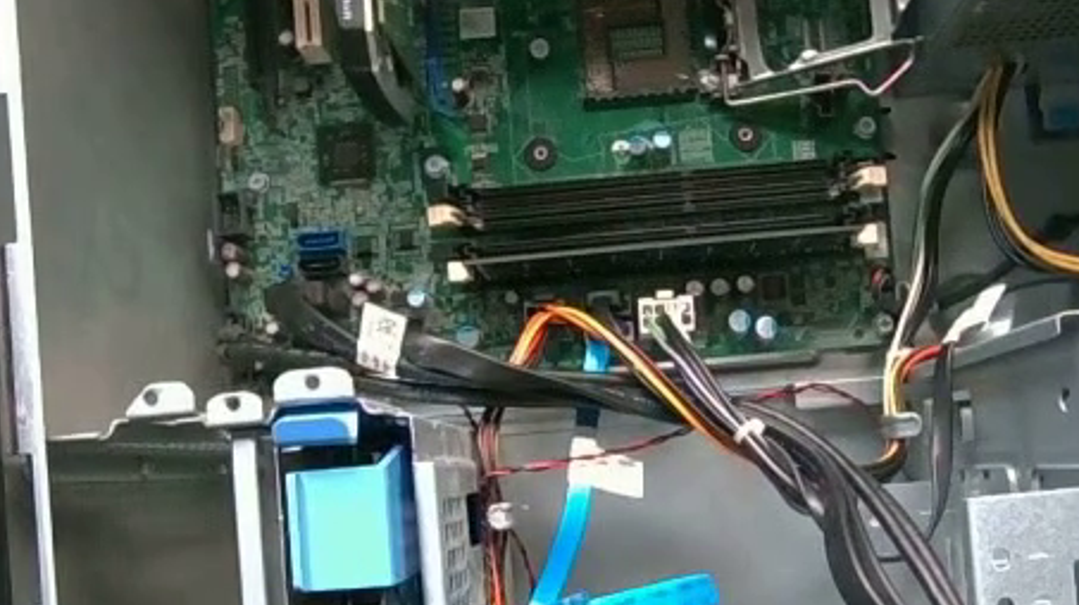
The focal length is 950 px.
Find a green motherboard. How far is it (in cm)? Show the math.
Position in the image: (630, 79)
Edges: (220, 111), (882, 111)
Size in the image = 882 - 220 = 662 px
Actual size ≈ 24.4 cm
Depth = focal length × actual size / size in the image = 950 × 24.4 / 662 = 35.0 cm
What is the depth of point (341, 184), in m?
0.35
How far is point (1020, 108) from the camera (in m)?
0.35
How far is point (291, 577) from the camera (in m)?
0.21
